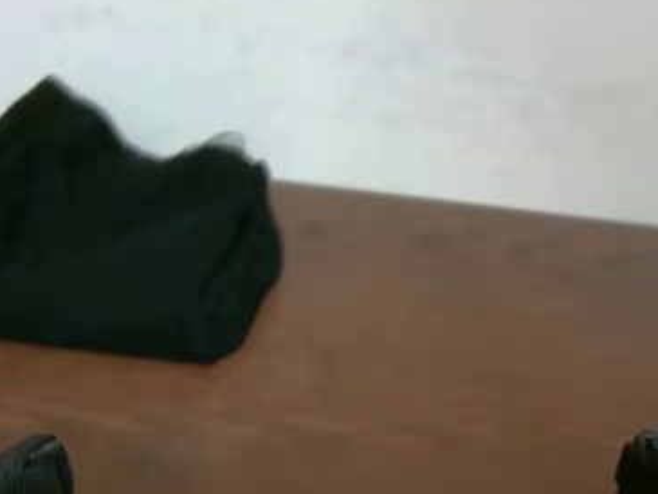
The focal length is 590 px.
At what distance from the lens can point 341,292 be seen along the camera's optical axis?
0.462 m

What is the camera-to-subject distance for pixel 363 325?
43.1 cm

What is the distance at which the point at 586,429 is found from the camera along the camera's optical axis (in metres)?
0.370

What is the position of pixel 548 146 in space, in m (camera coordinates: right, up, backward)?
(0.239, 0.109, -0.631)

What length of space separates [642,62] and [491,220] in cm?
22.2

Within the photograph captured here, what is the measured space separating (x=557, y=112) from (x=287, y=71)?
0.937 feet

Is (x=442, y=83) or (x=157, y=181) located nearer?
(x=157, y=181)

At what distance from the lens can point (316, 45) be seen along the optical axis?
0.562 m

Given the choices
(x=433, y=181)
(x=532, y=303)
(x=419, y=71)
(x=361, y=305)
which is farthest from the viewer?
(x=433, y=181)

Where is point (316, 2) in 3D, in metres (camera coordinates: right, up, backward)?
(-0.011, 0.225, -0.544)

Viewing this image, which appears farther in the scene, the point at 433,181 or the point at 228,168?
the point at 433,181

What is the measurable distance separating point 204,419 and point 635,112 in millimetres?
547

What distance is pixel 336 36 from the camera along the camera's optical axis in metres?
0.559

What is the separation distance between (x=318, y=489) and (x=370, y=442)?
0.152 feet

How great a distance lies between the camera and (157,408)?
333 mm

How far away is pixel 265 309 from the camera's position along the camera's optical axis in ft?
1.411

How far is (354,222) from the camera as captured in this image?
573mm

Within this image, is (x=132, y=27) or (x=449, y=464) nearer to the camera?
(x=449, y=464)

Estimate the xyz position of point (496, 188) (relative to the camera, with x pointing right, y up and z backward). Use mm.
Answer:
(188, 65, -651)

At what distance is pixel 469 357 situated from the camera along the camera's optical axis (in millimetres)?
417

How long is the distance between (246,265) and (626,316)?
33.3 centimetres

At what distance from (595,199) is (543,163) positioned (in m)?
0.085

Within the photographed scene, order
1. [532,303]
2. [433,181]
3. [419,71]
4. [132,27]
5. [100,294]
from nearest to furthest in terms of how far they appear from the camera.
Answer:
[100,294]
[532,303]
[132,27]
[419,71]
[433,181]
